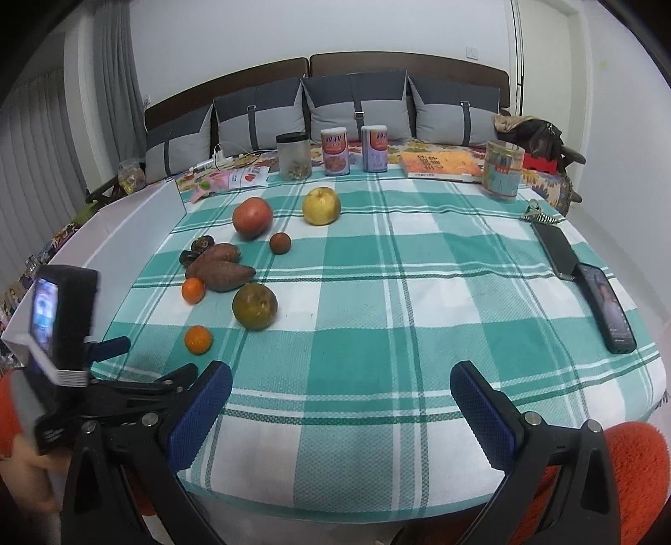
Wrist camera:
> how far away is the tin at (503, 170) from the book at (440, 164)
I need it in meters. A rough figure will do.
0.18 m
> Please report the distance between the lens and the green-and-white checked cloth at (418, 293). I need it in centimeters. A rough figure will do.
29 cm
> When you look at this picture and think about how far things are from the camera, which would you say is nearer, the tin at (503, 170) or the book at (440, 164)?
The tin
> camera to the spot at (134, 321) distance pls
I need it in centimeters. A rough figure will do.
29 cm
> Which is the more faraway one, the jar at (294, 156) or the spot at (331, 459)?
The jar at (294, 156)
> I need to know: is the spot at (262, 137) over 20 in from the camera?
Yep
